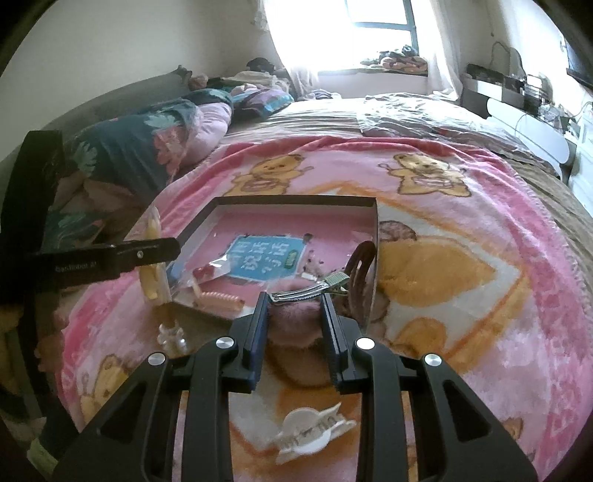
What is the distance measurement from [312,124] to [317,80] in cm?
188.4

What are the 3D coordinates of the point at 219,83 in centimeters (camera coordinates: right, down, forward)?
(-68.2, -145.9, 162.3)

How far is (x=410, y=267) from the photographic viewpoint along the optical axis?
0.264 metres

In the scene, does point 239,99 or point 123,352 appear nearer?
point 123,352

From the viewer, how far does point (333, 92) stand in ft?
7.254

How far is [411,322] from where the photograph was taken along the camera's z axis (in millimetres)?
211

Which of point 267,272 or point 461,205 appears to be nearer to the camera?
point 267,272

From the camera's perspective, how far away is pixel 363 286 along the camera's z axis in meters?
0.232

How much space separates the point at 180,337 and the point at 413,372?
0.241m

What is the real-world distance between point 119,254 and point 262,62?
2814 millimetres

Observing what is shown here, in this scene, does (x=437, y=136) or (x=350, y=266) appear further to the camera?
(x=437, y=136)

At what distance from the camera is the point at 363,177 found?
0.448 metres

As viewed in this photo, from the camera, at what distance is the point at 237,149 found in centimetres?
66.9

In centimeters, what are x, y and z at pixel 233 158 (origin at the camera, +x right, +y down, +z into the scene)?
(-18.1, -25.4, 62.8)

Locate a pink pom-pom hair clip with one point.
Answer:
(309,291)

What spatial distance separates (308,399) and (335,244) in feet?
0.676

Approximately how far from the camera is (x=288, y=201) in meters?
0.379

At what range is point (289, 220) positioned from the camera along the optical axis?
37.7 cm
